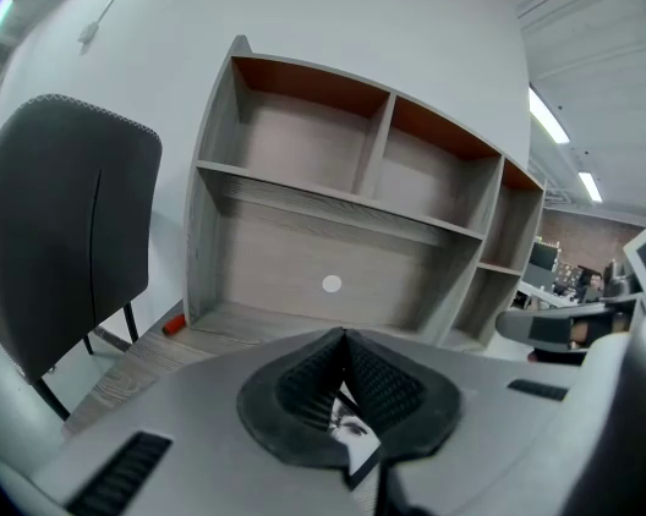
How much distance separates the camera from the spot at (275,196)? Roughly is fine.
Approximately 40 cm.
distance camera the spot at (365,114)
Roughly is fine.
Approximately 34 cm.
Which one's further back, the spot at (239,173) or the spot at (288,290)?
The spot at (288,290).
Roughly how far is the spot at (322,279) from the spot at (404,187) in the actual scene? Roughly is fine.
Approximately 32 cm.
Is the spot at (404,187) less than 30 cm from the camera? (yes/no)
No.
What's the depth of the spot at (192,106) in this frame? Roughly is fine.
Approximately 33 cm.
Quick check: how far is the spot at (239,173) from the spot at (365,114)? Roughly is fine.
Approximately 31 cm.
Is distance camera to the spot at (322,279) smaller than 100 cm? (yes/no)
Yes.
